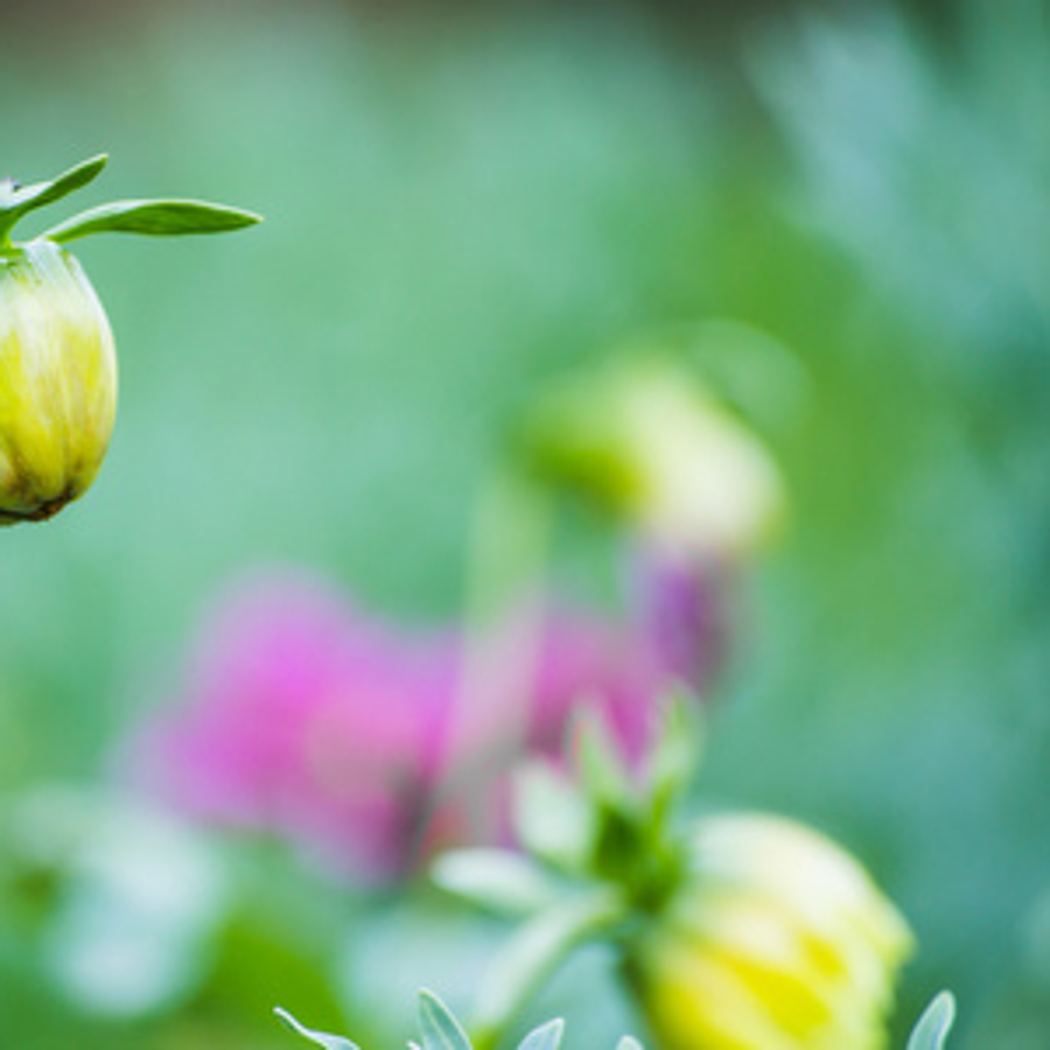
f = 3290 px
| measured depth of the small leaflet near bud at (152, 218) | 20.9 centimetres |
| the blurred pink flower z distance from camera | 45.2 centimetres |
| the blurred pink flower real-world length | 8.2 centimetres |
